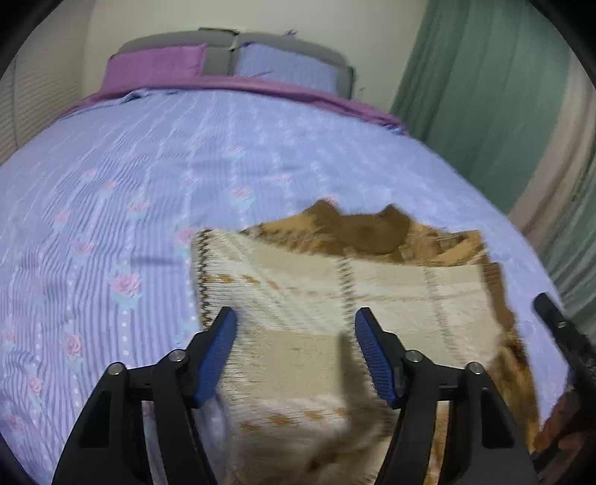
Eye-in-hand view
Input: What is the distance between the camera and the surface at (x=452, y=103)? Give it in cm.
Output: About 110.7 centimetres.
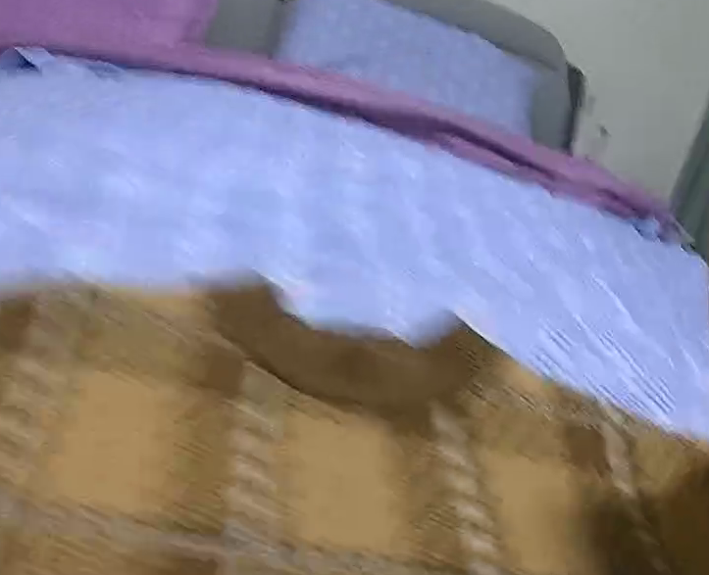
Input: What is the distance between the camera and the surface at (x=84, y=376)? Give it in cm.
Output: About 18.6 centimetres.
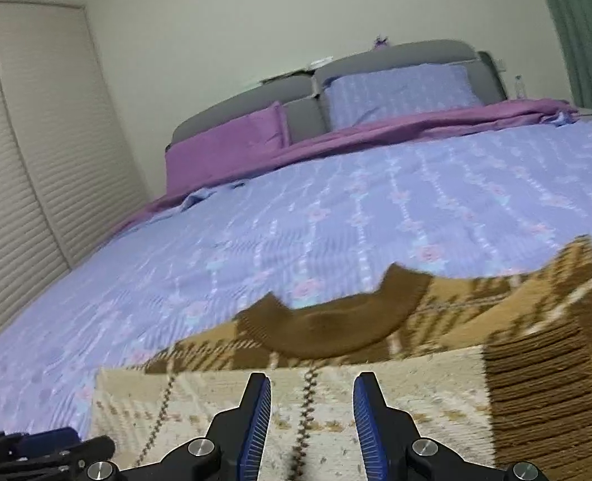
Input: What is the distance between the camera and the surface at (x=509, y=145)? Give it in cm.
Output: About 47.3 centimetres.
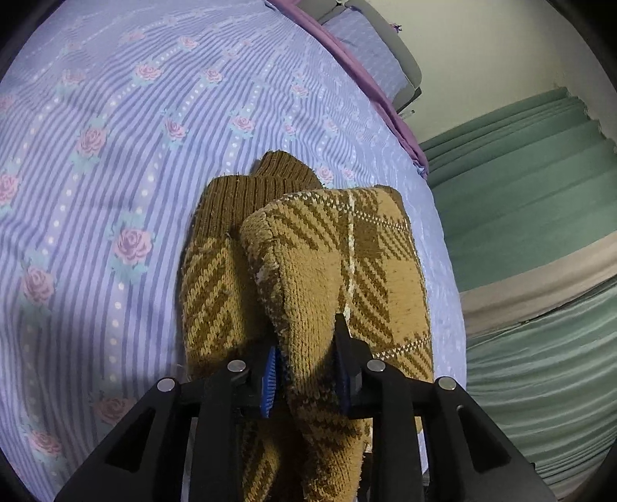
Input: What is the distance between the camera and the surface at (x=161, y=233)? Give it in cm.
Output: About 11.7 centimetres.
